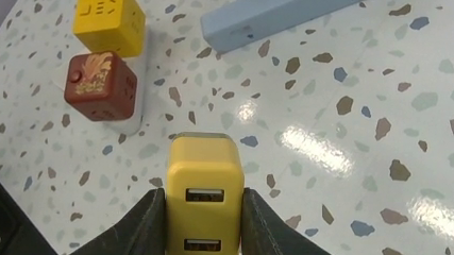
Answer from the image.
With a gradient filter shading the upper part of the frame, which of the yellow charger block at (110, 17) or the red cube at (100, 88) receives heavier shading?
(a) the red cube
(b) the yellow charger block
Answer: (b)
Should someone behind the camera, looking the same way, grab the yellow charger block at (110, 17) with their left or right hand if they want to reach across their body?
(a) right
(b) left
Answer: (a)
With pixel columns counted from the left edge, is the red cube at (100, 88)'s column minus the centre column negative or positive?
(a) negative
(b) positive
Answer: (a)
Is a left pan the correct fix for the yellow charger block at (110, 17) being off-centre?
(a) no
(b) yes
Answer: (b)
In a left-to-right mirrored copy of this picture, which half holds the red cube at (100, 88): right or left?
(a) right
(b) left
Answer: (a)
